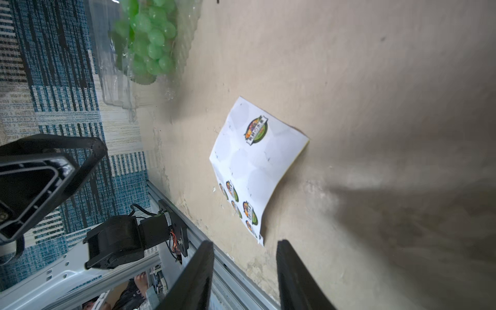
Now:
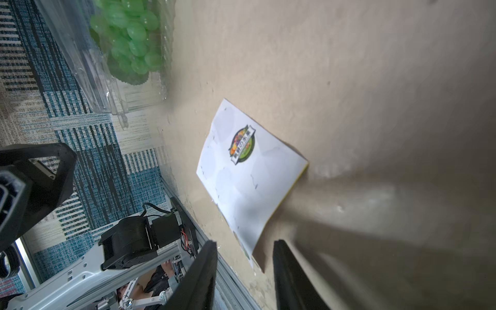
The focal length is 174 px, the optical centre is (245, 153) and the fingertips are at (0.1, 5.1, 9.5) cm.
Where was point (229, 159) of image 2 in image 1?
[245, 141]
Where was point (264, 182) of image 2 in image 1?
[275, 156]
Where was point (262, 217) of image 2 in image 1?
[273, 182]
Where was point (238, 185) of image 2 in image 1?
[252, 160]
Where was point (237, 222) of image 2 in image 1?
[250, 190]
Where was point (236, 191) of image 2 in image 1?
[251, 165]
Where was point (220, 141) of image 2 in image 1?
[236, 129]
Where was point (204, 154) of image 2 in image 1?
[219, 141]
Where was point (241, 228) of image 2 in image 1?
[254, 195]
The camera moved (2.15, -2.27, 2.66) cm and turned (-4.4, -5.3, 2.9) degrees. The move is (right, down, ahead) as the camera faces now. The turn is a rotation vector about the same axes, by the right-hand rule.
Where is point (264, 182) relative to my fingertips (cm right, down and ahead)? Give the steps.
In image 1: (275, 156)
Lens distortion: small
Without the rotation = (275, 156) rotated by (4.4, 5.3, -2.9) degrees = (292, 141)
Disparity in y = 141 - 182 = -41 px
Pixels from centre = 141 - 153 = -12 px
Depth = (focal length * move down - pixels from centre * move ahead) / disparity = (174 * (-2.27) - (-12) * 2.66) / (-41) = (-394.98 - (-31.92)) / (-41) = -363.06 / (-41) = 8.9 cm
Right of the camera = (x - centre x) * depth / focal length = (264 - 245) * 8.9 / 174 = 1.0 cm
Down from the camera = (y - centre y) * depth / focal length = (182 - 153) * 8.9 / 174 = 1.5 cm
From the fingertips = (right, down, depth) - fingertips = (1.0, 1.5, 8.9) - (0.1, 5.1, 9.5) = (0.9, -3.6, -0.6) cm
Between the fingers? no
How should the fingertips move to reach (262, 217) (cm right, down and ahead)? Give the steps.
In image 1: (273, 182)
Lens distortion: small
Without the rotation = (273, 182) rotated by (4.4, 5.3, -2.9) degrees = (291, 167)
Disparity in y = 167 - 217 = -50 px
Pixels from centre = 167 - 153 = 14 px
Depth = (focal length * move down - pixels from centre * move ahead) / disparity = (174 * (-2.27) - 14 * 2.66) / (-50) = (-394.98 - 37.24) / (-50) = -432.22 / (-50) = 8.6 cm
Right of the camera ≈ 0.9 cm
Down from the camera ≈ 3.0 cm
From the fingertips = (right, down, depth) - fingertips = (0.9, 3.0, 8.6) - (0.1, 5.1, 9.5) = (0.8, -2.1, -0.9) cm
Between the fingers? no
